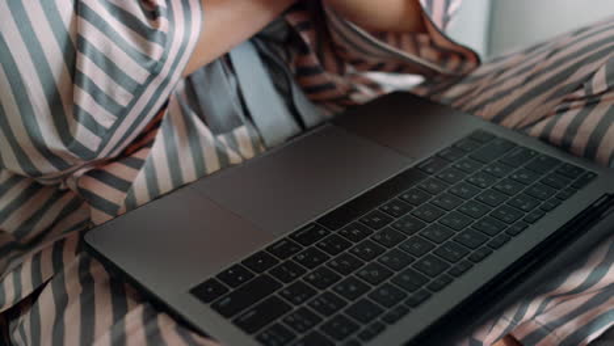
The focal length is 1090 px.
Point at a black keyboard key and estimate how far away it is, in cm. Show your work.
Pixel: (245, 295)
Edges: (214, 309), (276, 281)
Size in the image = sqrt((276 - 214)^2 + (309 - 281)^2) = 68 px
Physical size ≈ 3.7 cm
Depth = focal length * physical size / size in the image = 1090 * 3.7 / 68 = 59.3 cm
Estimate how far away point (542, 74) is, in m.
0.771
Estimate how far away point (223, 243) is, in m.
0.636
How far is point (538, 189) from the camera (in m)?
0.677
